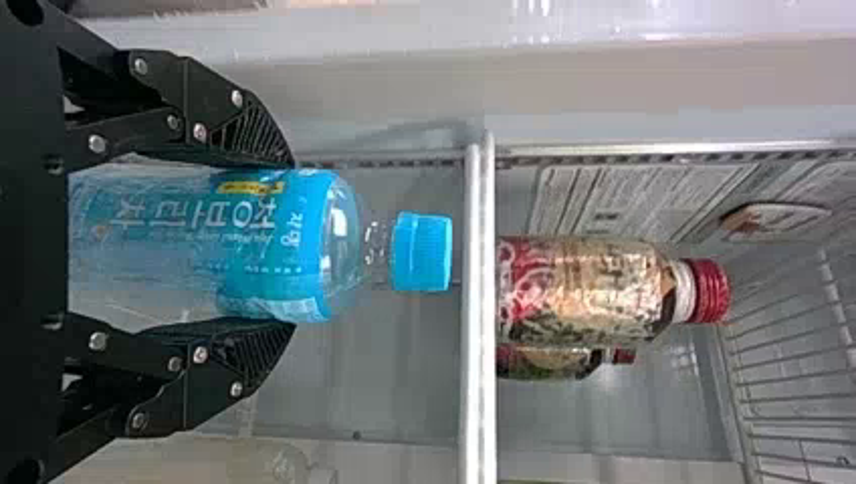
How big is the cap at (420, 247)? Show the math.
Physical size ≈ 2.9 cm
Endpoints: (420, 216), (420, 289)
Apparent size = 289 - 216 = 73 px
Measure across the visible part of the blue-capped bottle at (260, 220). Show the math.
Physical size ≈ 5.6 cm
Endpoints: (257, 316), (262, 169)
Apparent size = √((262 - 257)² + (316 - 169)²) = 147 px
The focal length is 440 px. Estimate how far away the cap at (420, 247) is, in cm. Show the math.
Distance = focal length · physical size / apparent size = 440 · 2.9 / 73 = 17.5 cm
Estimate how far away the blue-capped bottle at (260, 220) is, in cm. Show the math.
Distance = focal length · physical size / apparent size = 440 · 5.6 / 147 = 16.8 cm
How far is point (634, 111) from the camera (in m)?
0.24
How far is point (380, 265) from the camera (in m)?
0.18
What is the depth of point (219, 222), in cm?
16.2
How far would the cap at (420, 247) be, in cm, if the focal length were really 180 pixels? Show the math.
Distance = focal length · physical size / apparent size = 180 · 2.9 / 73 = 7.2 cm
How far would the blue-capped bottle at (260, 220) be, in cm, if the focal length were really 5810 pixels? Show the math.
Distance = focal length · physical size / apparent size = 5810 · 5.6 / 147 = 221.3 cm
